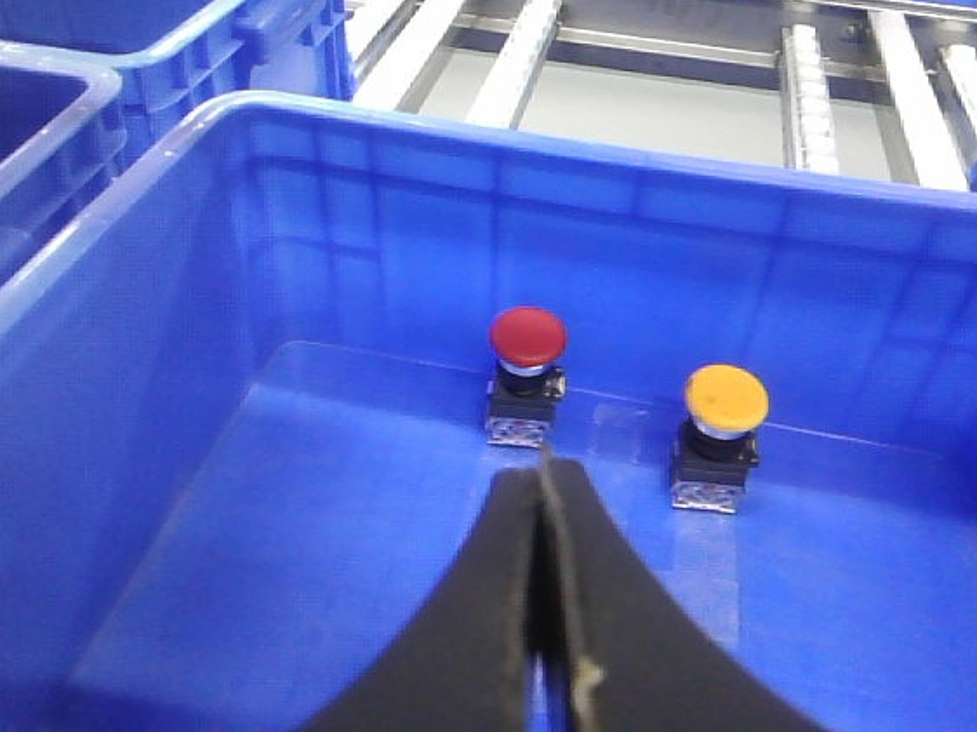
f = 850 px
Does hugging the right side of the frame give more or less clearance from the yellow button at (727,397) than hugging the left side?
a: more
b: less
b
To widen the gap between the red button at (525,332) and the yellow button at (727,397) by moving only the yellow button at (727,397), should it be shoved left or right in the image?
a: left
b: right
b
